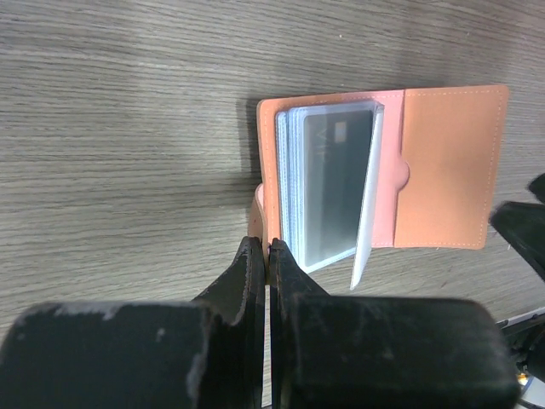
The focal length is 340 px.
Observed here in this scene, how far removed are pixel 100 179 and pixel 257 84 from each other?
0.089 meters

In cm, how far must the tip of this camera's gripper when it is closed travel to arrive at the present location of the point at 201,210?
4.8

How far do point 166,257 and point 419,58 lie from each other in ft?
0.646

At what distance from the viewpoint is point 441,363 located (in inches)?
1.19

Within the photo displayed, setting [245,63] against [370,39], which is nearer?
[245,63]

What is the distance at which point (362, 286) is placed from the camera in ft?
0.822

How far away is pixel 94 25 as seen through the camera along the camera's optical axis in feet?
0.441

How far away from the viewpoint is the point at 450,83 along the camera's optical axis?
0.755 feet

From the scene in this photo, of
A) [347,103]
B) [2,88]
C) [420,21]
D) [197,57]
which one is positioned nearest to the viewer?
[2,88]

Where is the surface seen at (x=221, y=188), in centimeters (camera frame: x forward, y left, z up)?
(17.9, 2.8, 0.9)

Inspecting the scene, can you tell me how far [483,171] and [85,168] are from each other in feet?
0.710

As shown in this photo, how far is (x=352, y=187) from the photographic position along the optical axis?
0.625 ft

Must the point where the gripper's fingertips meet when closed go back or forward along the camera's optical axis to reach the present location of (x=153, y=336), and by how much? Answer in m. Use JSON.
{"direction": "back", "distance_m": 0.118}

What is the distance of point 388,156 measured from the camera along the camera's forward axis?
0.686 ft

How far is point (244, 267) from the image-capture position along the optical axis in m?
0.106

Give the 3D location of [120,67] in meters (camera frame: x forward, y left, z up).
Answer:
(0.143, 0.066, 0.060)

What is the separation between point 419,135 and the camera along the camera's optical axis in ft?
0.670

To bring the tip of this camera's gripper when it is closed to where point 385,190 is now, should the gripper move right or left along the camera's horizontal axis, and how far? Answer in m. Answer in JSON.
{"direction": "right", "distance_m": 0.075}

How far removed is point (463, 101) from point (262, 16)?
0.406 feet

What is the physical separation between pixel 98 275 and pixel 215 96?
0.105 m

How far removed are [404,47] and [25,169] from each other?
0.697 feet

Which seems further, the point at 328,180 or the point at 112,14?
the point at 328,180

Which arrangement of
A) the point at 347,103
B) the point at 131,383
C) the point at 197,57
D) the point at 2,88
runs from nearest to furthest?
the point at 131,383
the point at 2,88
the point at 197,57
the point at 347,103

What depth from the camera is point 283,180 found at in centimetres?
17.4

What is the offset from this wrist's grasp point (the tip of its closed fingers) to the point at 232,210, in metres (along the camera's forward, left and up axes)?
(0.036, 0.019, 0.016)

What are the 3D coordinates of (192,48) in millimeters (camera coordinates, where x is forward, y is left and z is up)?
(153, 37, 73)
